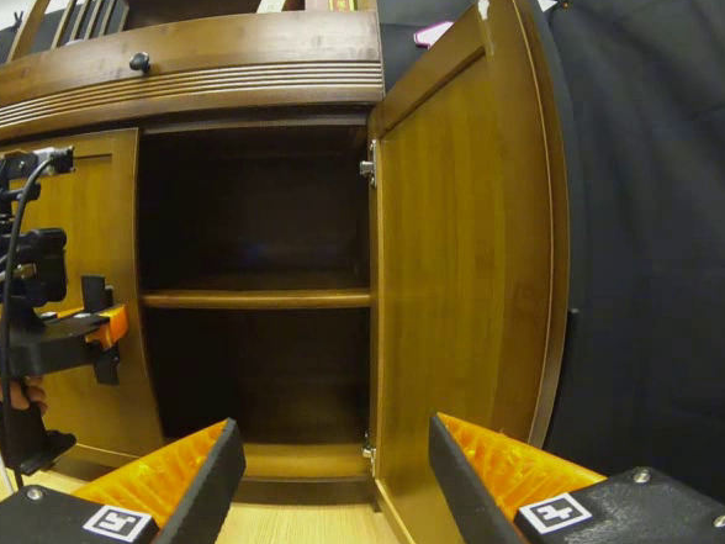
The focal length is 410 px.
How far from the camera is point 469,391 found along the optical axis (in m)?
0.212

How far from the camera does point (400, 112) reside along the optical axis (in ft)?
0.950

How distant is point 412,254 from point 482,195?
11.8 cm

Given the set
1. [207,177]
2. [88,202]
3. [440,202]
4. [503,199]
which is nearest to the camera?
[503,199]

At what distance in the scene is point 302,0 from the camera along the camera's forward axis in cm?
50.7

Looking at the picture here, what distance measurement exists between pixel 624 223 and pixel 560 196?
34.03 inches

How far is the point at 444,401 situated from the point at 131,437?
14.06 inches

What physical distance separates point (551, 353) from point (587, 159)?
962mm

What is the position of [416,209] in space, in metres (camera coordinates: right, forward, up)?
(0.041, 0.289, 0.053)

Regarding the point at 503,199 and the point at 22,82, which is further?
the point at 22,82

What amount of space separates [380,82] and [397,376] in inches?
13.41

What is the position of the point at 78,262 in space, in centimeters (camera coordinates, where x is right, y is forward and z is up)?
(-29.8, 33.8, 0.5)

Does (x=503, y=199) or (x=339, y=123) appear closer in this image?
(x=503, y=199)

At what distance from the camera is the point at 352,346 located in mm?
765

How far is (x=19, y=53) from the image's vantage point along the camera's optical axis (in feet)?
1.082

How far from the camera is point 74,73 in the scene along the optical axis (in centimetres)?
33.1

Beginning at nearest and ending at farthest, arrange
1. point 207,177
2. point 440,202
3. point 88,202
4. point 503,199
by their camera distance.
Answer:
point 503,199
point 440,202
point 88,202
point 207,177

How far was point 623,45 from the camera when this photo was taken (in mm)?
690

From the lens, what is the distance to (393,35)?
2.488 feet

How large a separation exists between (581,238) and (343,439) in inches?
30.76

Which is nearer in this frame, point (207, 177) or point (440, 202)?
point (440, 202)

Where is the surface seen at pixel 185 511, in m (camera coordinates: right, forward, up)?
(-0.043, 0.078, -0.073)

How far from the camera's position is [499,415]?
174mm
